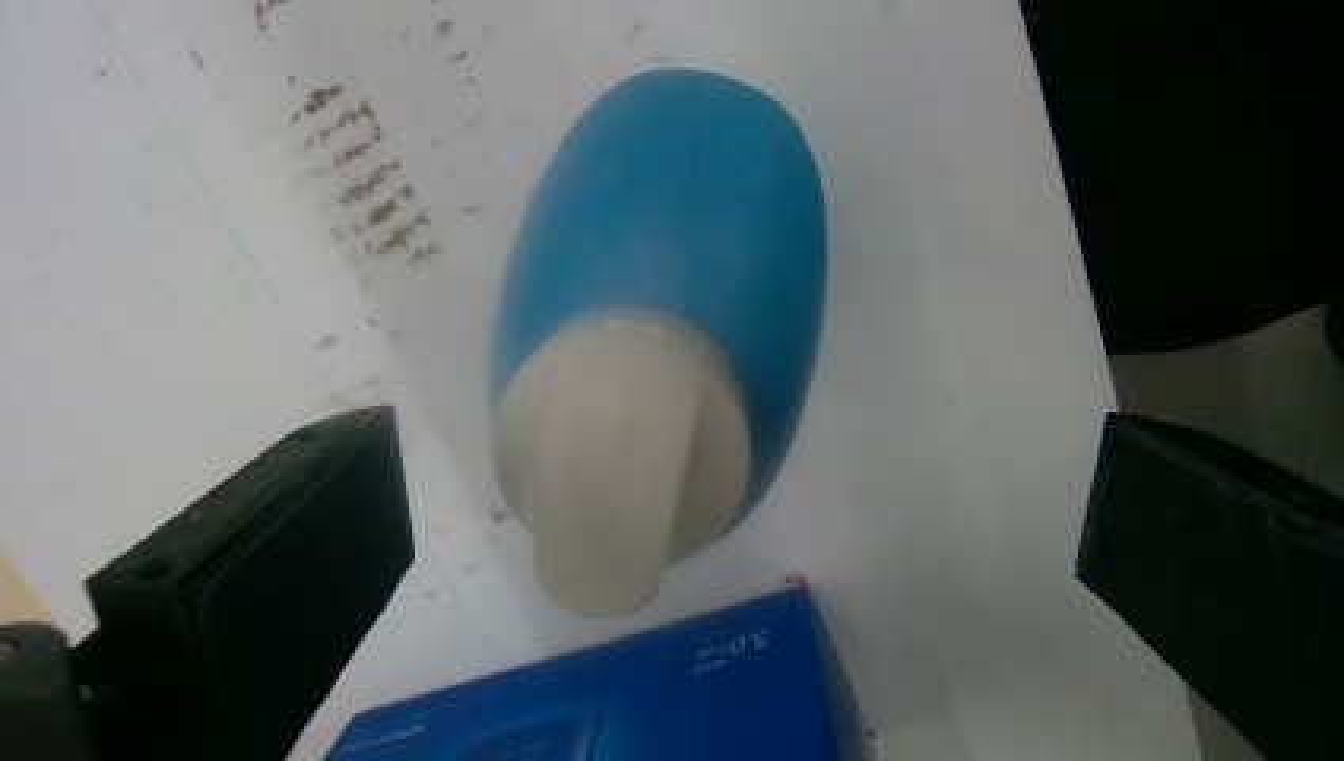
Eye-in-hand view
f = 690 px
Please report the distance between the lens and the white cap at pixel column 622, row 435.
7.9 cm.
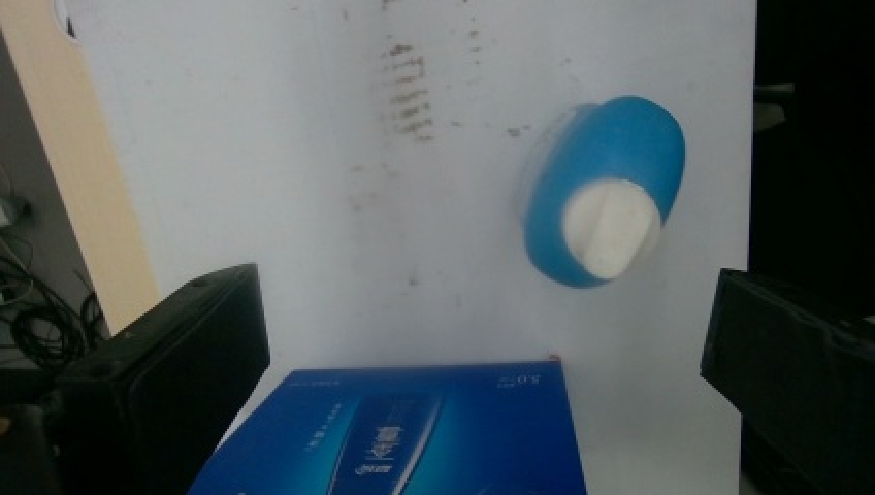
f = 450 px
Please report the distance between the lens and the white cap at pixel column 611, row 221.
15.0 cm.
